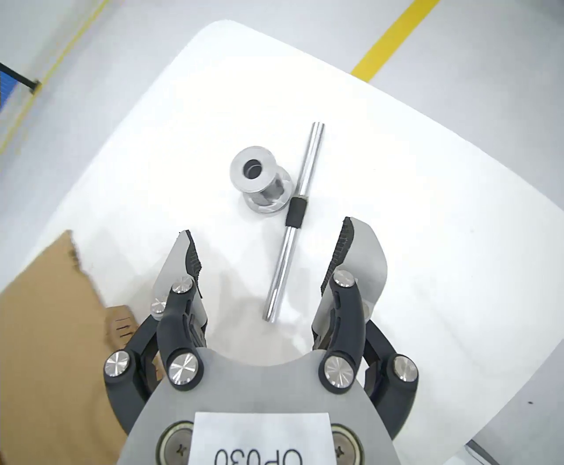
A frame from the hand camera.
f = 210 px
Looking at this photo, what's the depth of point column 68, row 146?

The camera is 144.0 cm from point column 68, row 146.

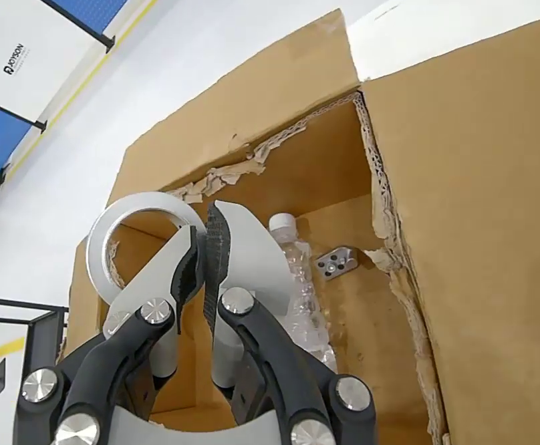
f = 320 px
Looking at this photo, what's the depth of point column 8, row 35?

The camera is 224.6 cm from point column 8, row 35.

